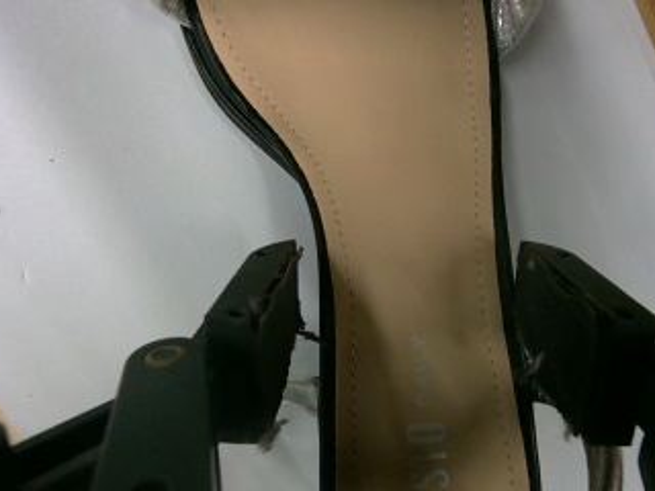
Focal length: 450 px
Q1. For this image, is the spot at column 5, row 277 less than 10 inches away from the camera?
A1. Yes

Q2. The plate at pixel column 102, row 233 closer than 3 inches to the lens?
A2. No plate in view, so I can't say.

